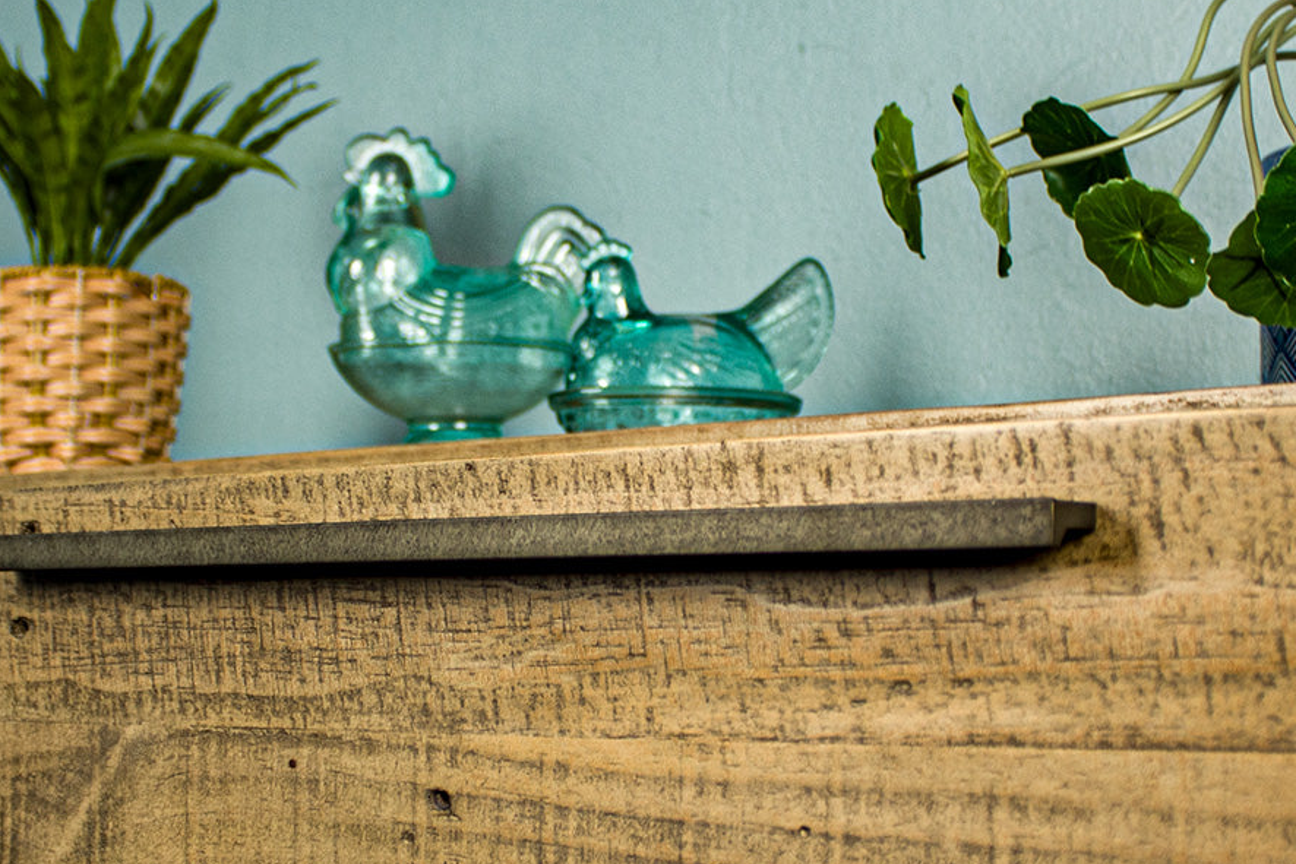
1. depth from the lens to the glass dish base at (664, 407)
89.0 centimetres
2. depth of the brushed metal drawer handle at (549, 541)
71.1 centimetres
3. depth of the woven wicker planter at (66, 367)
102.3 centimetres
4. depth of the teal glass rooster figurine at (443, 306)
96.9 centimetres
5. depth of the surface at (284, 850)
76.6 centimetres
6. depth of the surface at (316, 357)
121.7 centimetres
